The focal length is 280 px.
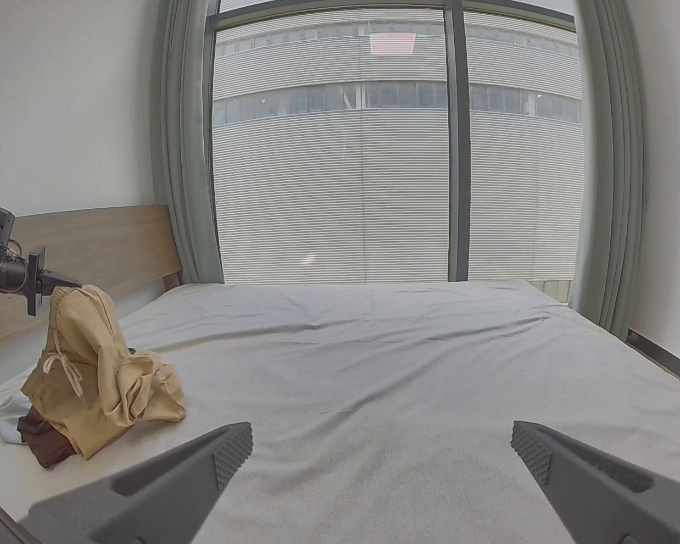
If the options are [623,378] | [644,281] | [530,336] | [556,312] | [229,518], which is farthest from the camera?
[644,281]

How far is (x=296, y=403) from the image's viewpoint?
0.57 metres

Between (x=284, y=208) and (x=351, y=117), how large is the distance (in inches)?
24.64

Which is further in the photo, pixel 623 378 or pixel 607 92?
pixel 607 92

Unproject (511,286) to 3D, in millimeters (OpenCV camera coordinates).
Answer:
(845, 66, 1260)

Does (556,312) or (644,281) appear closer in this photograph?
(556,312)

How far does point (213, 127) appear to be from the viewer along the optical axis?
157.5 cm

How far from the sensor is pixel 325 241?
5.277 ft

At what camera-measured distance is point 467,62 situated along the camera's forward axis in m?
1.22

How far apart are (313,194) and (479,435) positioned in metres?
1.42

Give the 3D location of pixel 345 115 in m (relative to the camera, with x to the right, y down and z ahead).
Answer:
(0.014, -0.857, 1.461)

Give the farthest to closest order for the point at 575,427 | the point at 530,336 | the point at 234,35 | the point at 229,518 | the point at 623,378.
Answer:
the point at 234,35 → the point at 530,336 → the point at 623,378 → the point at 575,427 → the point at 229,518

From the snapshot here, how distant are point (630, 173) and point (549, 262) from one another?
2.288ft

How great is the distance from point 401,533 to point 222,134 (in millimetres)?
1898

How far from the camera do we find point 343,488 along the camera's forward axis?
35.5cm

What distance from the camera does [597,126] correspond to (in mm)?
1026

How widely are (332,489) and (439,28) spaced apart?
2036mm

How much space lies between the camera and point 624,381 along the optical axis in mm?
437

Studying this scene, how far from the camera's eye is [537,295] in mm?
1098

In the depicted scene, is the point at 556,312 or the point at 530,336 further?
the point at 556,312

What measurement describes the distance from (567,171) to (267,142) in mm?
1698

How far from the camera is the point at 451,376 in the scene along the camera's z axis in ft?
1.98

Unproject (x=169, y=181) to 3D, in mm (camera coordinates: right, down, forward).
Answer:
(-977, -512, 1491)
